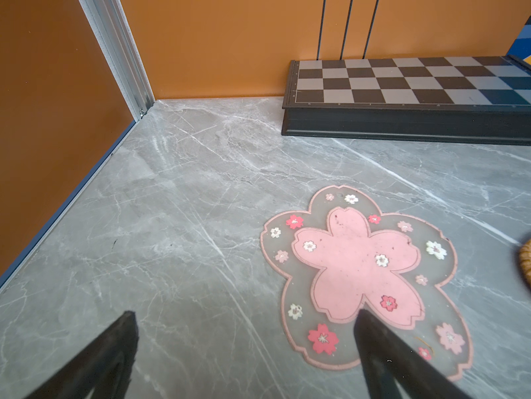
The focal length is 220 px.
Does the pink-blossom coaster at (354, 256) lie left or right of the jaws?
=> right
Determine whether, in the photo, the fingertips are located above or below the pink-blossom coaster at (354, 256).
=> below
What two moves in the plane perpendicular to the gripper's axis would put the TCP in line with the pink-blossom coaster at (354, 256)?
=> right: 3.6 in and down: 1.5 in
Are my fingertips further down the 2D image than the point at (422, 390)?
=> no
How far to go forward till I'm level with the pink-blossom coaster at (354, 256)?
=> 3.2 in
